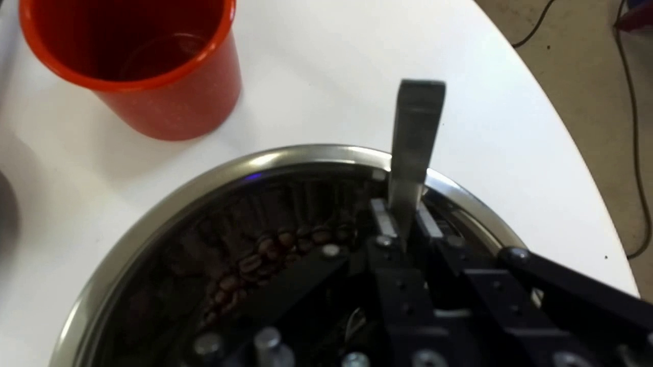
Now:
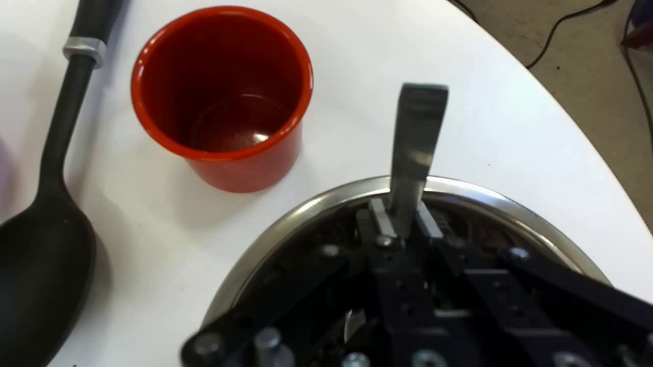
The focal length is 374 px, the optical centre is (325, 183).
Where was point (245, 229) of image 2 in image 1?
[172, 180]
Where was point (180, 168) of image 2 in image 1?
[103, 111]
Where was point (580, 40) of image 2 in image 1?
[573, 19]
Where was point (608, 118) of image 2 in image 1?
[593, 101]
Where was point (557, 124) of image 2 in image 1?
[520, 86]
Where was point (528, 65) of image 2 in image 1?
[517, 43]
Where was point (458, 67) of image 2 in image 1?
[420, 18]
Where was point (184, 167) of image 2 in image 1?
[106, 110]
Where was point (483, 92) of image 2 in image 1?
[445, 47]
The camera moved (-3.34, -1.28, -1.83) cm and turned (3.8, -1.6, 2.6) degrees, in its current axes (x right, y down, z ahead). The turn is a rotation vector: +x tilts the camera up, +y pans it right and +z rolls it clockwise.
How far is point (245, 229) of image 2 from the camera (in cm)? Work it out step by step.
Same point in image 1: (172, 180)
Lens distortion: small
Without the rotation = (172, 180) rotated by (-3.8, 1.6, -2.6) degrees = (184, 211)
Parallax in x = 184 - 245 = -61 px
Pixels from centre = 184 - 325 = -141 px
Depth = (focal length · move right - pixels from centre · move ahead) / parallax = (374 · (-3.34) - (-141) · (-1.83)) / (-61) = (-1249.16 - 258.03) / (-61) = -1507.19 / (-61) = 24.7 cm
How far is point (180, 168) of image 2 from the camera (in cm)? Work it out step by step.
Same point in image 1: (103, 111)
Lens distortion: small
Without the rotation = (103, 111) rotated by (-3.8, 1.6, -2.6) degrees = (117, 147)
Parallax in x = 117 - 180 = -63 px
Pixels from centre = 117 - 325 = -208 px
Depth = (focal length · move right - pixels from centre · move ahead) / parallax = (374 · (-3.34) - (-208) · (-1.83)) / (-63) = (-1249.16 - 380.64) / (-63) = -1629.8 / (-63) = 25.9 cm
